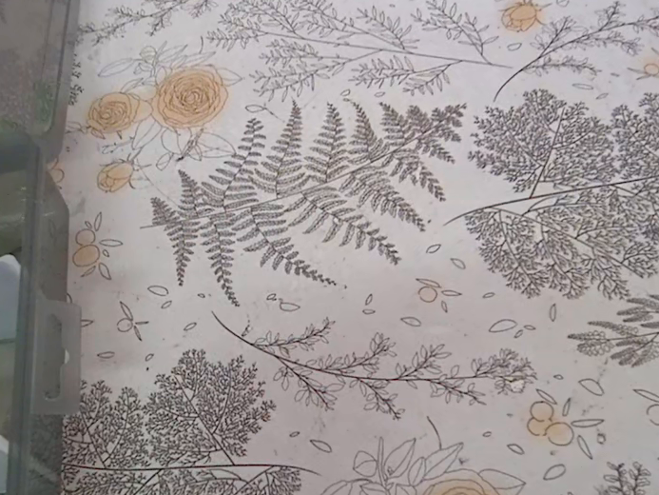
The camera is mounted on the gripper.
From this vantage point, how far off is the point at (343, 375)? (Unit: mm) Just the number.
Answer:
259
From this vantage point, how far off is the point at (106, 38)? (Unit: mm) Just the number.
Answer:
367
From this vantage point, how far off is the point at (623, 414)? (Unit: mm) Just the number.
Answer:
250
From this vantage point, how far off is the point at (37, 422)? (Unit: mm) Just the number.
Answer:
208
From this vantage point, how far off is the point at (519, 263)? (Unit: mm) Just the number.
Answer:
285
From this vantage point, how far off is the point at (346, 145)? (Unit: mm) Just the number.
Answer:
322
